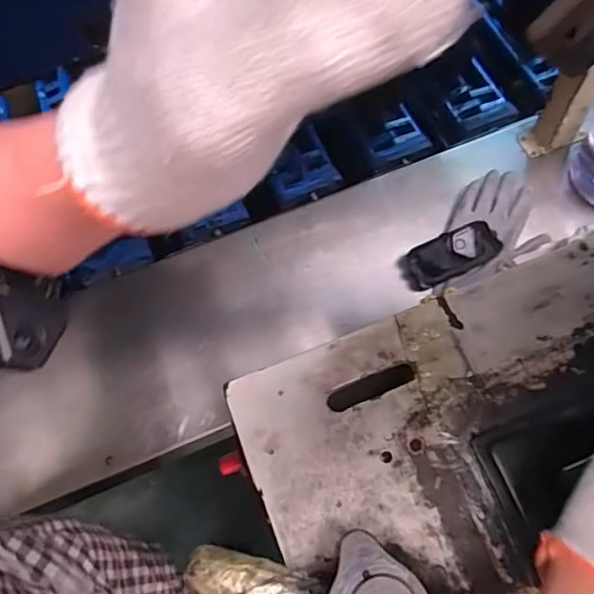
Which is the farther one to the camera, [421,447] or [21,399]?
[21,399]

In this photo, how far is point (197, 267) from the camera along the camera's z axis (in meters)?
0.71

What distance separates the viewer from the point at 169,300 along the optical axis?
701mm

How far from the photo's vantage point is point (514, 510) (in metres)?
0.44

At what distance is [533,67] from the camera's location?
0.85 metres

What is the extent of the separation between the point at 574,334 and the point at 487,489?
0.16 metres

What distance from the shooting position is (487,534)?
0.44 metres

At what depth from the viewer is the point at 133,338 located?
2.245ft

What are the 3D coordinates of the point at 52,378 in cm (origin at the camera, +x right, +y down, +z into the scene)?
(-27.9, 9.3, 66.9)

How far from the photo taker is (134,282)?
712 millimetres

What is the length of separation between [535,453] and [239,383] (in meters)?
0.25

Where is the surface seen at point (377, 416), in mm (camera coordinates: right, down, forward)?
(67, 99, 476)

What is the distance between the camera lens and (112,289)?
2.333ft

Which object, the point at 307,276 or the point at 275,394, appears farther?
the point at 307,276

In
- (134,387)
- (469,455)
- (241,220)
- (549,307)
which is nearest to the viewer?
(469,455)

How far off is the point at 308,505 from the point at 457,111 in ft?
1.96

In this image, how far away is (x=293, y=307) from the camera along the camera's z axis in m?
0.68

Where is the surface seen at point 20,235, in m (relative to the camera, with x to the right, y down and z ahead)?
(-0.104, -0.024, 0.218)

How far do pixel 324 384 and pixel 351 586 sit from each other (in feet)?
0.54

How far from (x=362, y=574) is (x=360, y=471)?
0.322 ft

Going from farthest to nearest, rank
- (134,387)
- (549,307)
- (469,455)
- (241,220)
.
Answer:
(241,220) > (134,387) > (549,307) > (469,455)

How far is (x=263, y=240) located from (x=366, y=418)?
0.32 metres
